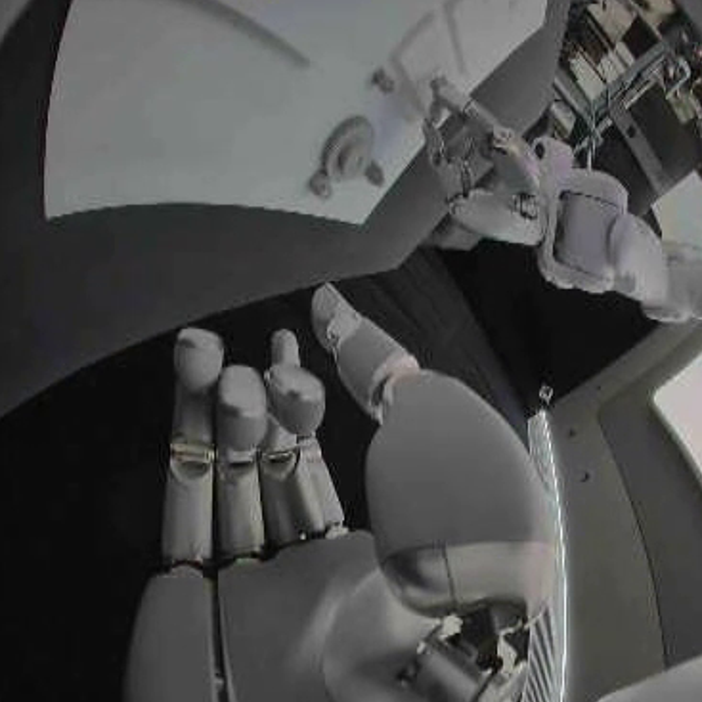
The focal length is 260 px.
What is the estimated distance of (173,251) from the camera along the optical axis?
0.18 meters

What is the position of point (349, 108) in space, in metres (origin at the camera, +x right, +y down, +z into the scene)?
(-0.001, -0.174, 0.196)

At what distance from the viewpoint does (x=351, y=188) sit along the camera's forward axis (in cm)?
30.7

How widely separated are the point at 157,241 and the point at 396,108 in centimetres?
24.9

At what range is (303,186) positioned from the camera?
24.6 cm

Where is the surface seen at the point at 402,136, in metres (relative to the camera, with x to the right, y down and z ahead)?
(0.064, -0.216, 0.284)

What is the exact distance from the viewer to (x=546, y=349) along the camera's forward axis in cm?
291.8

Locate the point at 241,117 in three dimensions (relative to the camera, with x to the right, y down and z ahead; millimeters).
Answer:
(-72, -128, 142)

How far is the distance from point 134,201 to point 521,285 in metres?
3.58

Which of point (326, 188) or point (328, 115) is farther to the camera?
point (326, 188)

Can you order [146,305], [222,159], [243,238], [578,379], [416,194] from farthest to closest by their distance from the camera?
[578,379] > [416,194] > [243,238] > [146,305] > [222,159]

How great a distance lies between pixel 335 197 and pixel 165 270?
0.20m

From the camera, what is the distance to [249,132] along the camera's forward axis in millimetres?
156

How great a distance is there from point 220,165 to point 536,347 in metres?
3.85

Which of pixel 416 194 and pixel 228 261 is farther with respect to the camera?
pixel 416 194

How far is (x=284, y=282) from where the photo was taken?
0.39 metres

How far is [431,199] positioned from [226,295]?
48.5cm

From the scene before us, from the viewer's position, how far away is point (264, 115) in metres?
0.15

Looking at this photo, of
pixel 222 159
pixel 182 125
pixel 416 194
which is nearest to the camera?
pixel 182 125

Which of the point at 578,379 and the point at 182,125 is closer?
the point at 182,125

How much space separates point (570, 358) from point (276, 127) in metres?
3.94

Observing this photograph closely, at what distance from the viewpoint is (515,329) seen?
310.1 cm

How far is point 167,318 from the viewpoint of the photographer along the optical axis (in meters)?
0.24
